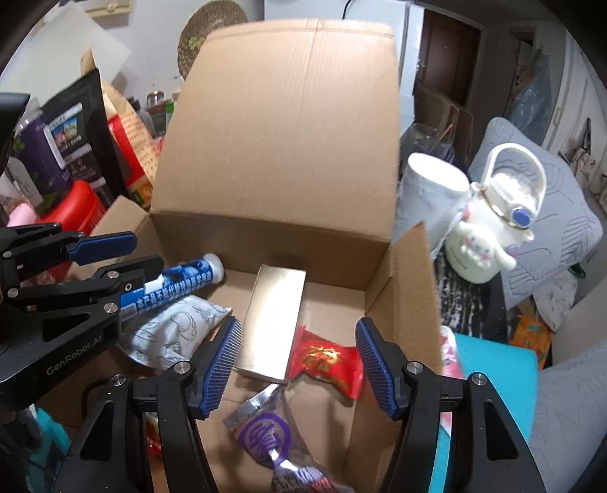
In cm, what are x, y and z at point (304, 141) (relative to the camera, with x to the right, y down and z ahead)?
(0.5, -9.7, 17.5)

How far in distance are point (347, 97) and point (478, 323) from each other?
12.02 inches

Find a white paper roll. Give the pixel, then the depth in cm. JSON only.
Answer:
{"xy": [429, 205], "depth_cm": 21.5}

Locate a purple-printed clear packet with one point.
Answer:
[273,444]

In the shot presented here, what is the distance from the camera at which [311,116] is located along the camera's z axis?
0.565ft

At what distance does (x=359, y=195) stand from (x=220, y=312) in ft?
0.540

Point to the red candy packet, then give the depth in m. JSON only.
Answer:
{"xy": [326, 360], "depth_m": 0.174}

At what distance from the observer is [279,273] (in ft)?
0.698

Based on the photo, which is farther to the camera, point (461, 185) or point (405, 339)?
point (461, 185)

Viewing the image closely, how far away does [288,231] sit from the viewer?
0.628 feet

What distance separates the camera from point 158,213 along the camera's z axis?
0.656 feet

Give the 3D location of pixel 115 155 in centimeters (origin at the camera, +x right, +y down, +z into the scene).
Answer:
(-20.7, -11.7, 18.5)

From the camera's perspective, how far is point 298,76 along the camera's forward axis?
169mm

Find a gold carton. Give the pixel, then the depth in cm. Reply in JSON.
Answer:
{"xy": [275, 322], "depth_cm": 18.6}

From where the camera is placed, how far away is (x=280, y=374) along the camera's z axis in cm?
16.2

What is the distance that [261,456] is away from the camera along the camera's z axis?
0.389 ft

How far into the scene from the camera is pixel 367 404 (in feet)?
0.497

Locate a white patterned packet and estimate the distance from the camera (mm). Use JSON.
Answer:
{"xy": [171, 334], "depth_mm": 164}

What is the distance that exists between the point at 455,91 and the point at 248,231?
147.84 inches

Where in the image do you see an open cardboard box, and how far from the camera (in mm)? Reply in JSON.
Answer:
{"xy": [281, 152], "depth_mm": 178}

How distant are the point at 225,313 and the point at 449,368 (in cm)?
23.3

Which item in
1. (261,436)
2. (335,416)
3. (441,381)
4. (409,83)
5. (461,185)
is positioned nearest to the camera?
(441,381)

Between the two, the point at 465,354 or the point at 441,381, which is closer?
the point at 441,381
